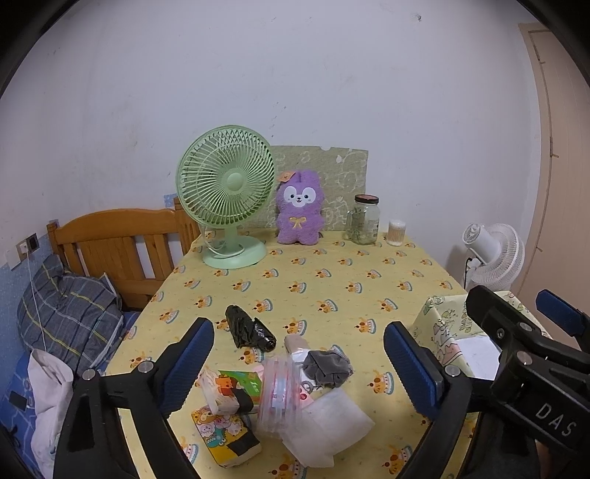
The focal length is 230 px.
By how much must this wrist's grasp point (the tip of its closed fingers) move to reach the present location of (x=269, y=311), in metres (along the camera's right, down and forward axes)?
(-0.050, 0.061, 0.263)

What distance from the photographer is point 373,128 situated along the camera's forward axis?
613mm

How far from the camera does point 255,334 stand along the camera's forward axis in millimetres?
290

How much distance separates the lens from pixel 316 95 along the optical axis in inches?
22.13

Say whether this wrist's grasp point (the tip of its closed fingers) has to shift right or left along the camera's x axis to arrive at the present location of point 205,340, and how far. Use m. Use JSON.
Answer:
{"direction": "left", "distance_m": 0.042}

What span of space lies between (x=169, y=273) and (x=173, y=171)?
14.94 inches

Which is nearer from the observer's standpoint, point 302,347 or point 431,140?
point 302,347

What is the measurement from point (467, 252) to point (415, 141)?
0.516 metres

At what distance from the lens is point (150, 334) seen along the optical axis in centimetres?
31.6

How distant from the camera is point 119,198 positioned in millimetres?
649

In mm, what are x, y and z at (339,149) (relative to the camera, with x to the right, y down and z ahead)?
(131, -338, 645)

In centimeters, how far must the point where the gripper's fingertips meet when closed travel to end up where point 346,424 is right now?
15.9

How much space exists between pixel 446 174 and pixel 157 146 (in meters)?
1.033

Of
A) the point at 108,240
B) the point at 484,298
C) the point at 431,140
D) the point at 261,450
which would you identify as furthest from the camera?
the point at 108,240

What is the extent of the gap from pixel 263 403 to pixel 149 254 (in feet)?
2.530

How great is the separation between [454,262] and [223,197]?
95.8 cm

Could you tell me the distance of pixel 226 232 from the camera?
21.97 inches

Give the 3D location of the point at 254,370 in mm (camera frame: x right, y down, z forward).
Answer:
(-59, 153, 278)

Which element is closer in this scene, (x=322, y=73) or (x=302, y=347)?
(x=302, y=347)

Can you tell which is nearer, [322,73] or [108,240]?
[322,73]

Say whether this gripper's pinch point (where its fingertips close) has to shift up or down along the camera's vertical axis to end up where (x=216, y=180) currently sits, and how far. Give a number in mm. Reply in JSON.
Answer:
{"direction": "up", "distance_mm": 181}

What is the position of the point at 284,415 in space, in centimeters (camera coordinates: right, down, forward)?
(-1.3, 15.8, 18.8)

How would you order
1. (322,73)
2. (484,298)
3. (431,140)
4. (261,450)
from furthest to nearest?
1. (431,140)
2. (322,73)
3. (261,450)
4. (484,298)

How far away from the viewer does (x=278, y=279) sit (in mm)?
491

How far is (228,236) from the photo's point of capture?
0.563m

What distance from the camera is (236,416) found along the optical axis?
19.5cm

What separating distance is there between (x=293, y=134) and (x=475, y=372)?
72.6cm
